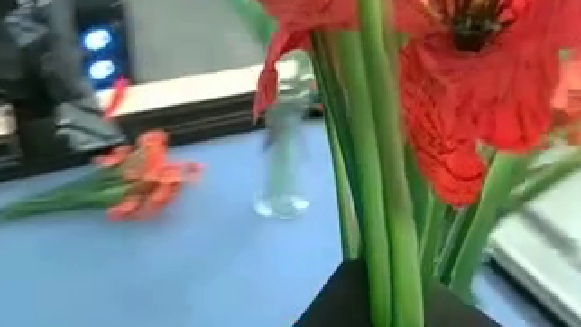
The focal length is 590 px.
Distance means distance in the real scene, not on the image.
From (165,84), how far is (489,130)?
0.828 meters

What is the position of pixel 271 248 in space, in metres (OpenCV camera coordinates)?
(-0.018, 0.086, 0.594)

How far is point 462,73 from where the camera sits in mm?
83

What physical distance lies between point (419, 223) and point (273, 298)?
0.458 meters

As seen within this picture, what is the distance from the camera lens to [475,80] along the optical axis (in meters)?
0.083

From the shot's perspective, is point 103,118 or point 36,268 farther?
point 103,118

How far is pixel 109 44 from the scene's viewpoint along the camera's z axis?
7.280 ft

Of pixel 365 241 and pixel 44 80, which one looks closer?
pixel 365 241

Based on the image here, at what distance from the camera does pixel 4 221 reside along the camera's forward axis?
61.8cm

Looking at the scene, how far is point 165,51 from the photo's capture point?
3043 millimetres

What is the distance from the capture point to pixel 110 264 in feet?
1.860

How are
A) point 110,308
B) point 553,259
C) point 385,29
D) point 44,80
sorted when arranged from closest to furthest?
point 385,29, point 110,308, point 44,80, point 553,259

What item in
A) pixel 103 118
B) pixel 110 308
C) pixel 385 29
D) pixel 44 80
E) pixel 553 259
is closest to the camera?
pixel 385 29

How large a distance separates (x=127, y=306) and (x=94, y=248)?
9.0 cm

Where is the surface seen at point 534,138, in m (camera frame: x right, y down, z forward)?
(0.035, -0.004, 0.082)

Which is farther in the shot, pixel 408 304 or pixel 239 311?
pixel 239 311

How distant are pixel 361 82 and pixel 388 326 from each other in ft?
0.112

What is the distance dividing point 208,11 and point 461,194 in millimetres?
3623

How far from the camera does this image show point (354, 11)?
0.263 ft

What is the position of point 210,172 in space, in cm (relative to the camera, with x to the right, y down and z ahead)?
(-9.3, 1.1, 70.6)

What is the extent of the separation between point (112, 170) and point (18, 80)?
0.127 m

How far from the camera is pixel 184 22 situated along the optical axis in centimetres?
340.0

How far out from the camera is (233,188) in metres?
0.682
